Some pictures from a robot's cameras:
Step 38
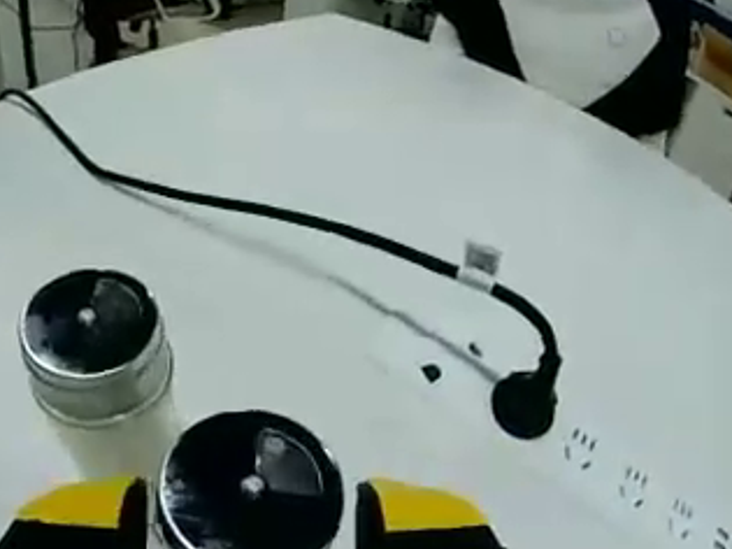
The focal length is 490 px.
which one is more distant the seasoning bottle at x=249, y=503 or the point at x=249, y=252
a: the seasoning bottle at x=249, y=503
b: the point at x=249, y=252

b

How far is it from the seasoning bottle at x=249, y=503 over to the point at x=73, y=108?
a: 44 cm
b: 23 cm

a

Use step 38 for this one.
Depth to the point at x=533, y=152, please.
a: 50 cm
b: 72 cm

a

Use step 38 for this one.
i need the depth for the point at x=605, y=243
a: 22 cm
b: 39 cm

b

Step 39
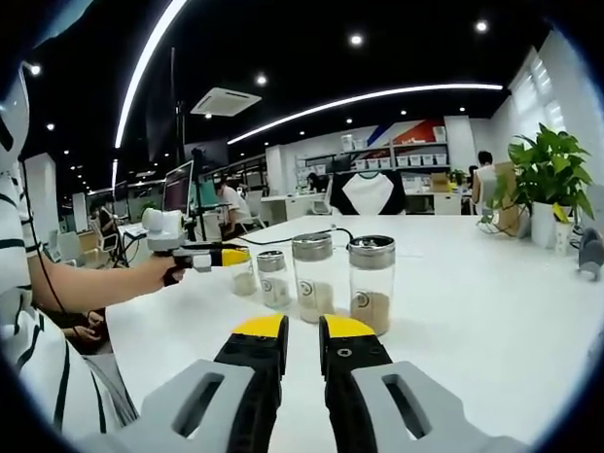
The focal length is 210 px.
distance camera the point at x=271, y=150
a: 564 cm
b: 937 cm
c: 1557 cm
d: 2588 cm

a

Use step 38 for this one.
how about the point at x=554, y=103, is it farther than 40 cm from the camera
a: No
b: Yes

b

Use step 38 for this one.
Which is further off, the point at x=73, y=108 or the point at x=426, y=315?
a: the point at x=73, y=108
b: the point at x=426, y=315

a

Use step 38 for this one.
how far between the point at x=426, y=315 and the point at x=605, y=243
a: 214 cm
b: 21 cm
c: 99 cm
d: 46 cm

b

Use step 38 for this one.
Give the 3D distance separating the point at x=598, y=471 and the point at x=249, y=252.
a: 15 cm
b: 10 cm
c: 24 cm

c

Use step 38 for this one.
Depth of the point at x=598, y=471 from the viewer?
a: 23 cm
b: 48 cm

a

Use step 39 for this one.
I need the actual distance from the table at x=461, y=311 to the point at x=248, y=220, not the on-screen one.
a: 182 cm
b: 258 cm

b

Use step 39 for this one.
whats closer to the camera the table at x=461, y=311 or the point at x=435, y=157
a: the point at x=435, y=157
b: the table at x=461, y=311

b

